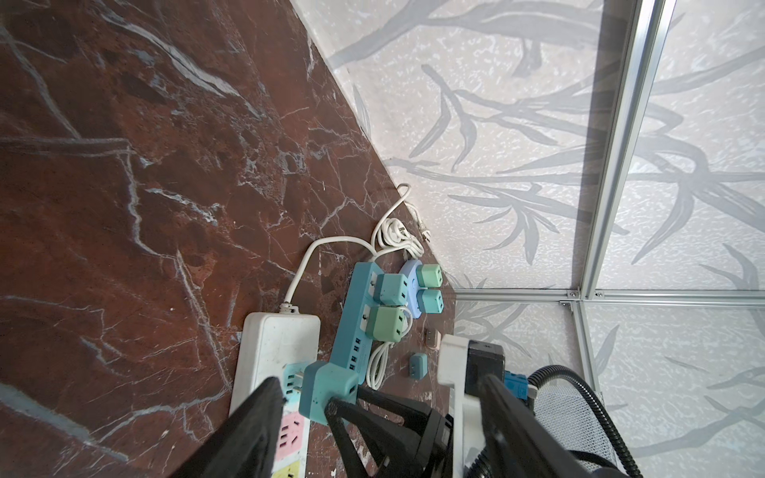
[request] If I rotate the picture 270 degrees clockwise, is the gripper below or above the plug?
[reply] above
[request] A gripper starting at the camera moves straight at a fixed speed. Which of the white power strip at (269, 347) or the blue power strip at (356, 331) takes more time to reach?
[reply] the blue power strip
